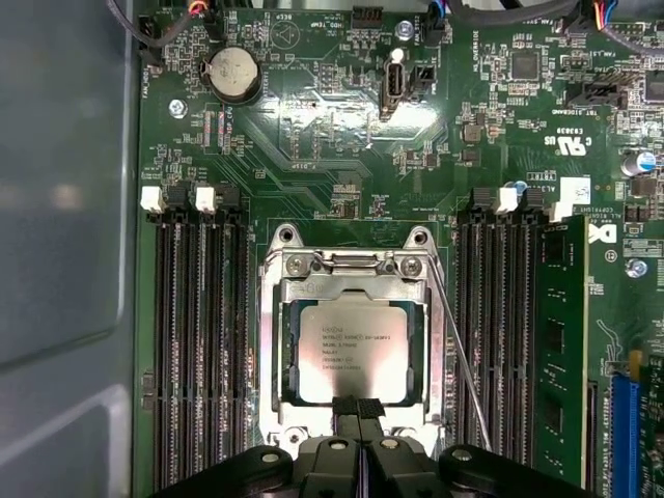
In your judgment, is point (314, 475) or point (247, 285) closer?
point (314, 475)

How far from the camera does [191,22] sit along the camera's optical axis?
0.561ft

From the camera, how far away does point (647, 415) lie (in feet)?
0.515

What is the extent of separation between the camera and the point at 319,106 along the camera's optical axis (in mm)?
172

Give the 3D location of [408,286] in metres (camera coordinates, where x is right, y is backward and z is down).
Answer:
(0.030, -0.164, 0.013)

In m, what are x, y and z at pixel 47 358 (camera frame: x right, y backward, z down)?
(-0.084, -0.120, 0.031)

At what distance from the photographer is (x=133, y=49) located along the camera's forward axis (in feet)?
0.542

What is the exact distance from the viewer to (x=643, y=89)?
17.4cm

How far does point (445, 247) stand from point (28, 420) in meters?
0.153

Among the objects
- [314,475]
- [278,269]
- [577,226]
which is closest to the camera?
[314,475]

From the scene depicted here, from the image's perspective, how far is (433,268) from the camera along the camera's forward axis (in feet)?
0.550

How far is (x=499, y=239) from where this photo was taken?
16.8 centimetres

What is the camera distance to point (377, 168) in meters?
0.172

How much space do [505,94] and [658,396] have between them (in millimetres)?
132

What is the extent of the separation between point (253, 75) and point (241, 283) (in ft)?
0.278

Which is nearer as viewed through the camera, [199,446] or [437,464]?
[437,464]

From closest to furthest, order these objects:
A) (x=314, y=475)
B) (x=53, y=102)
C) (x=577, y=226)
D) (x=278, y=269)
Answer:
1. (x=314, y=475)
2. (x=53, y=102)
3. (x=577, y=226)
4. (x=278, y=269)

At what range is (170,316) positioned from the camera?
16.8 centimetres

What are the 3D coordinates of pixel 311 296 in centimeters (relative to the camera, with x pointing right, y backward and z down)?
(-0.8, -16.3, 1.7)

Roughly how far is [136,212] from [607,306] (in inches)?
7.96

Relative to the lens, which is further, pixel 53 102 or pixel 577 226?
pixel 577 226

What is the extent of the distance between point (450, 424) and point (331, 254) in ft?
0.285
